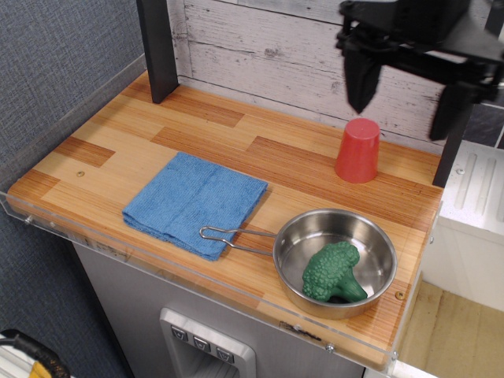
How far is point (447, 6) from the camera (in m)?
0.24
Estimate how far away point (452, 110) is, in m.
0.28
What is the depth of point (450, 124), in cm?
28.5
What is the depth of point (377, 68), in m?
0.32
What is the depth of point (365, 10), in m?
0.28
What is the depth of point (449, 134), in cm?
29.1
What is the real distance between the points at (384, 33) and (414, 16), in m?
0.02
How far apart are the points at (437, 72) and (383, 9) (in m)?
0.05
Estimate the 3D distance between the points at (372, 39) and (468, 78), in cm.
6.3
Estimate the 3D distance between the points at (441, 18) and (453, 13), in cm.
1.3
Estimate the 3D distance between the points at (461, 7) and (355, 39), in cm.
5.9
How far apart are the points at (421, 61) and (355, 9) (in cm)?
4.9
